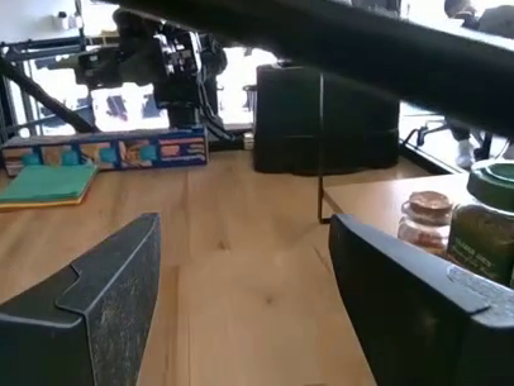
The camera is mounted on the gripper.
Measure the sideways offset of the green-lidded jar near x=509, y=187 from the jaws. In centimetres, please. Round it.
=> Right 14 cm
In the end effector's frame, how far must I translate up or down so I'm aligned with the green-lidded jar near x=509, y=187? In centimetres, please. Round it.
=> Down 3 cm
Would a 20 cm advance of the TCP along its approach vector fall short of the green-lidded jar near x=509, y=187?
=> No
